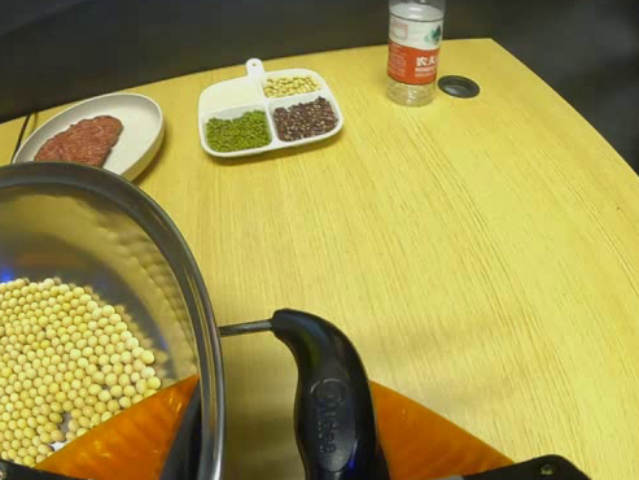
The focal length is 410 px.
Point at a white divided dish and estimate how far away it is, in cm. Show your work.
Position in the image: (237, 95)
Endpoints: (198, 117), (332, 92)
Span in pixels = √((332 - 198)² + (117 - 92)²) = 136 px
True span ≈ 16.2 cm
Depth = focal length · true span / span in pixels = 410 · 16.2 / 136 = 48.8 cm
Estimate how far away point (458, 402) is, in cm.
23.2
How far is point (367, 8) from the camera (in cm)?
52.0
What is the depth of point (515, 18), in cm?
52.3
